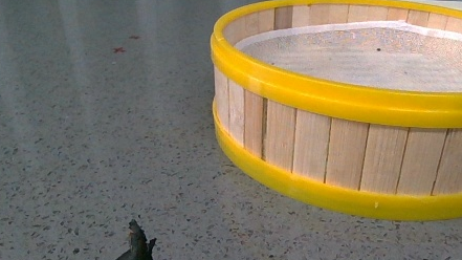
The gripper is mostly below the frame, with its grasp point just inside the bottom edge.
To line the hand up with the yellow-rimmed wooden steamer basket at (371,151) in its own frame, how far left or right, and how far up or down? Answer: Right 3.1 cm, down 2.0 cm.
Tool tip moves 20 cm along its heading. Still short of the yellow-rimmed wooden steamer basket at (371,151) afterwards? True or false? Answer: False.
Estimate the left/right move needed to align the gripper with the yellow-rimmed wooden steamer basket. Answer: Right 3.1 cm.
